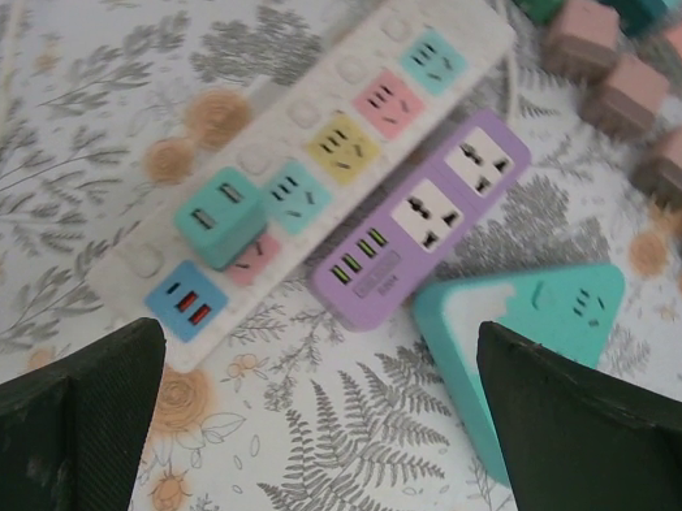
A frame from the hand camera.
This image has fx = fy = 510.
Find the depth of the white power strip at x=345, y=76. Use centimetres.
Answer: 31.2cm
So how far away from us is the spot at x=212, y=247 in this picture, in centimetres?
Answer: 23.7cm
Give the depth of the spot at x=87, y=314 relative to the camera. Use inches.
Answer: 11.5in
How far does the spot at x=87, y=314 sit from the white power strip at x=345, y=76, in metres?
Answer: 0.210m
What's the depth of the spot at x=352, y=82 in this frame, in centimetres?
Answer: 31.2cm
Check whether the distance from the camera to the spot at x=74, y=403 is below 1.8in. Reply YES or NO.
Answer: NO
